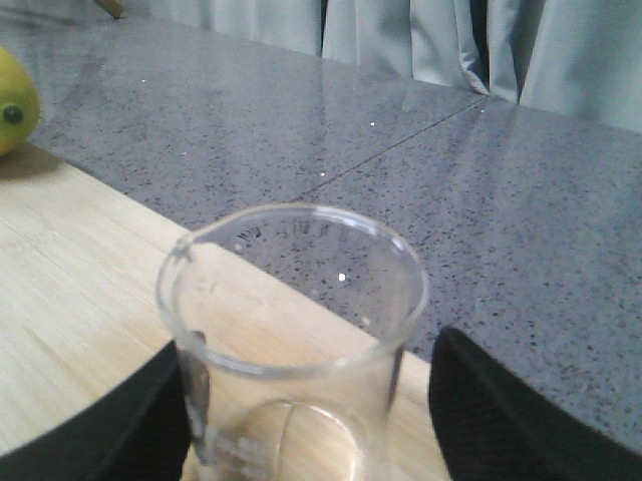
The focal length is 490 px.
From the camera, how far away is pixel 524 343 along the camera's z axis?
7.39 inches

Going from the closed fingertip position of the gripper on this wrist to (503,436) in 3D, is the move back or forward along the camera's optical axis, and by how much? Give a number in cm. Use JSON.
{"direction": "back", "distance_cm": 3.8}

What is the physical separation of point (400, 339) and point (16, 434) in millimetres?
108

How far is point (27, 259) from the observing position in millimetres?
189

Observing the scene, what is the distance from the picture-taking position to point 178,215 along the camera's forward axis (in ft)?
0.84

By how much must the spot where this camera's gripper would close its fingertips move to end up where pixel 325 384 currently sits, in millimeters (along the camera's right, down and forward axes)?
(0, 7, 6)

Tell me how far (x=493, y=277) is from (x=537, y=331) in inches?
1.37

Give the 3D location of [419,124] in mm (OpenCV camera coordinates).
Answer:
(75, -83, 389)

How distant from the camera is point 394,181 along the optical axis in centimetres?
30.1

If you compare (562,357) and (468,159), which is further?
(468,159)

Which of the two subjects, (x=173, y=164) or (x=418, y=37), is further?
(x=418, y=37)

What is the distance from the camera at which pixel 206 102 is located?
413mm

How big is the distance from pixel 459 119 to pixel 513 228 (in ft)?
0.55

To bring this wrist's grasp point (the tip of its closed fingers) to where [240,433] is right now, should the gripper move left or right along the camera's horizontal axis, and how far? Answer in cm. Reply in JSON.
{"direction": "left", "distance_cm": 2.1}

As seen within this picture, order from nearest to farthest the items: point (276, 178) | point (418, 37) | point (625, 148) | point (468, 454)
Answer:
point (468, 454) < point (276, 178) < point (625, 148) < point (418, 37)

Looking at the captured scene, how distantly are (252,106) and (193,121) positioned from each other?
0.190ft

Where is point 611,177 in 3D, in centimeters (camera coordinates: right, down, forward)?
(18.4, -3.3, 31.8)

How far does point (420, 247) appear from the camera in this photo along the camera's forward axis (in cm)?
24.2

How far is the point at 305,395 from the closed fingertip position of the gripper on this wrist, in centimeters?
1.7

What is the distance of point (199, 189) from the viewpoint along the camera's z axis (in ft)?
0.93

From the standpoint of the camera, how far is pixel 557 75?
41.3 centimetres

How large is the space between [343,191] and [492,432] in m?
0.21

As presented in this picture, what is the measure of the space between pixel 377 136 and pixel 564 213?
143 millimetres

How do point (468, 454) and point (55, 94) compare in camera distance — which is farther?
point (55, 94)

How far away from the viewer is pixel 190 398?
4.02 inches

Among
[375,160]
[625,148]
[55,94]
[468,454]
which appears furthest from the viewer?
[55,94]

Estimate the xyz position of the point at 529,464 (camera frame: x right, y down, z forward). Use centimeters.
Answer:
(2.9, 3.3, 7.0)
